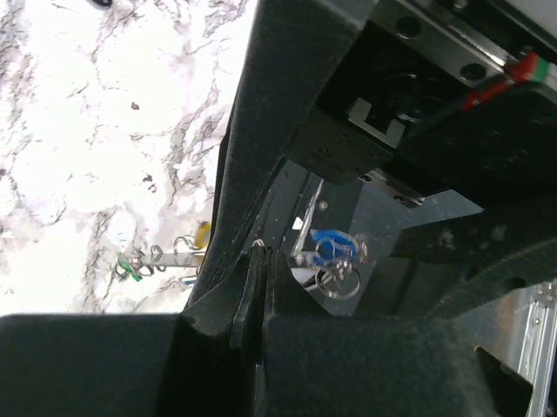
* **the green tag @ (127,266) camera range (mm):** 344
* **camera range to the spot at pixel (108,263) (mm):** 337
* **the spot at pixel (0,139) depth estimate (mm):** 313
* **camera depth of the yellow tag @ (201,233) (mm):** 377
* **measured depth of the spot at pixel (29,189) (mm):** 317
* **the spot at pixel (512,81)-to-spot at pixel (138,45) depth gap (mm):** 292
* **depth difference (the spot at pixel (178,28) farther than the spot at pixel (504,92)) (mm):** 310
